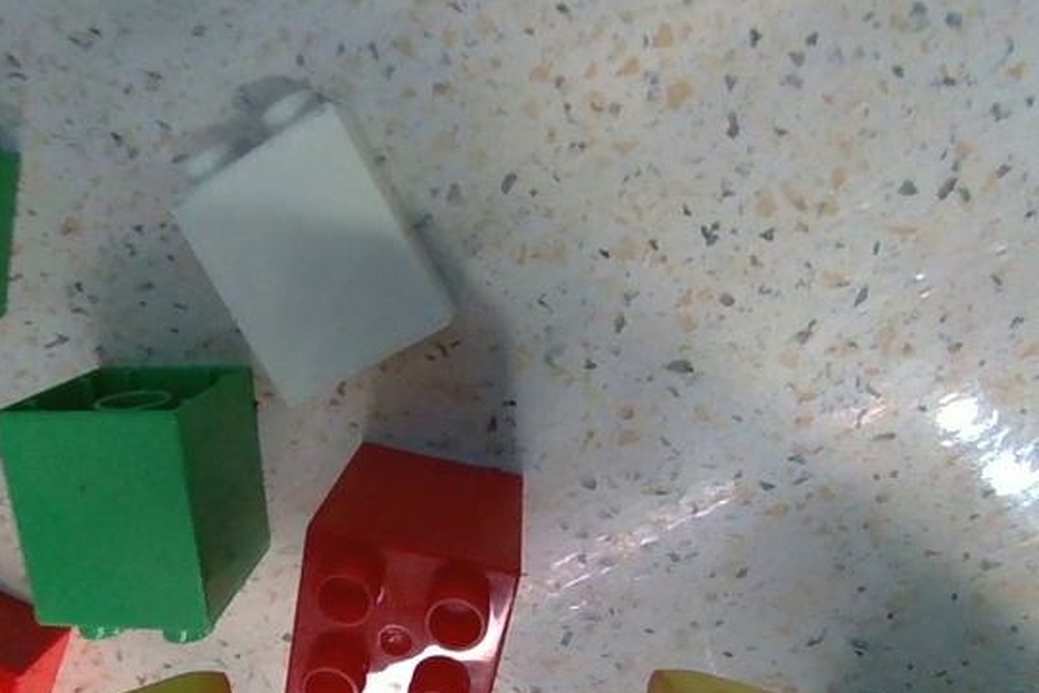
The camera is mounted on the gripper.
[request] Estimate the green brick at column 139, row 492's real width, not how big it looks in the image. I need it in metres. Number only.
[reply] 0.043
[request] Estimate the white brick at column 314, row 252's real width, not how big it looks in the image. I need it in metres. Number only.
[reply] 0.033
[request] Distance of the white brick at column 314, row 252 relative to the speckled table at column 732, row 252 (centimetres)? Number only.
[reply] 7.0
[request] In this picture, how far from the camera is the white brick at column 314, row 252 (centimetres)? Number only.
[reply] 11.9
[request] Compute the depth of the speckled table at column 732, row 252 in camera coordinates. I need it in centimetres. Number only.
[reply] 12.6
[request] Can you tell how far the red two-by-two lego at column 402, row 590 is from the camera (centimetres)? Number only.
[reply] 11.3
